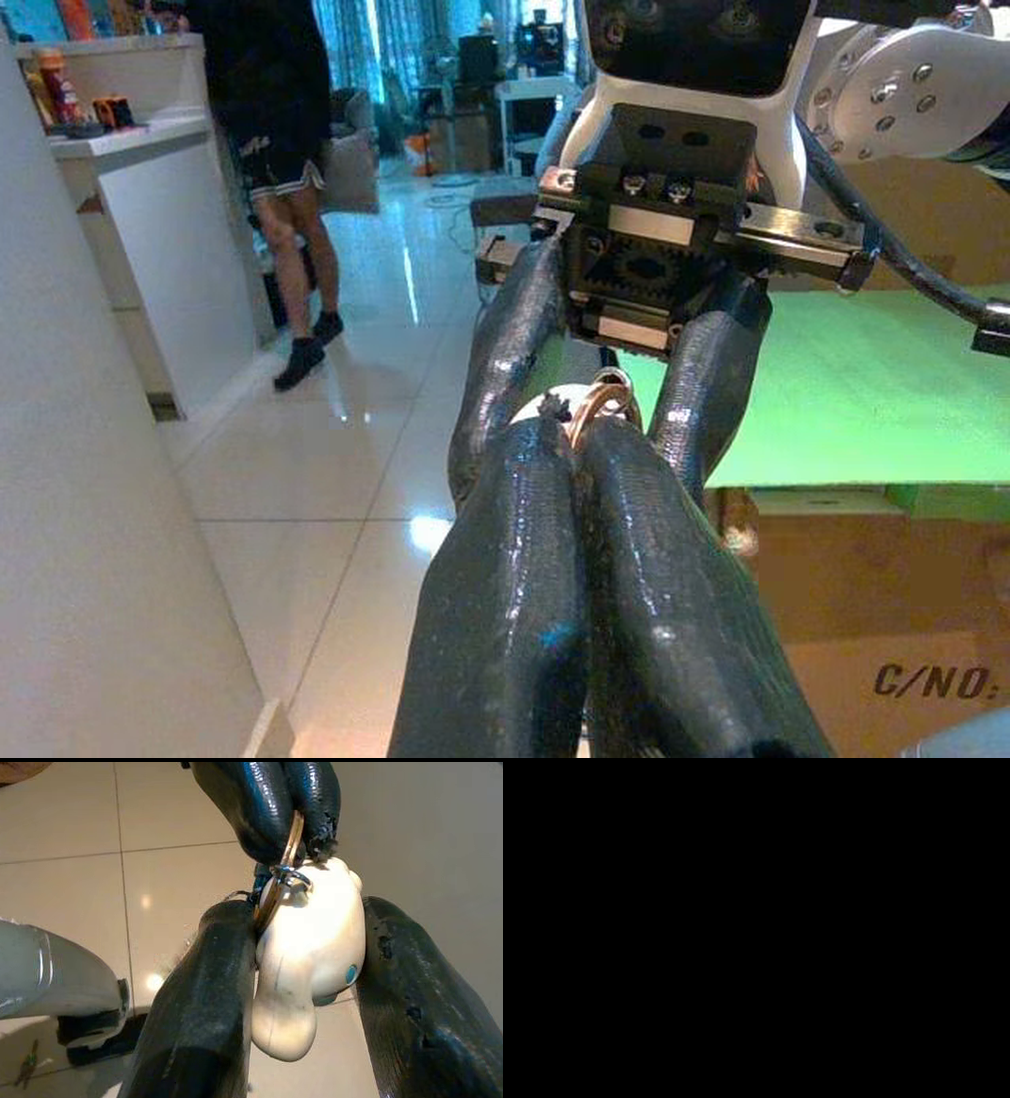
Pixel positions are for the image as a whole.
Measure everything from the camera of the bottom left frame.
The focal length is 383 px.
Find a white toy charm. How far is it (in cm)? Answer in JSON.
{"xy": [312, 953], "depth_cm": 7.4}
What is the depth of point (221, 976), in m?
0.065
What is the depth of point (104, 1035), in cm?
55.4
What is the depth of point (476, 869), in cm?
58.1
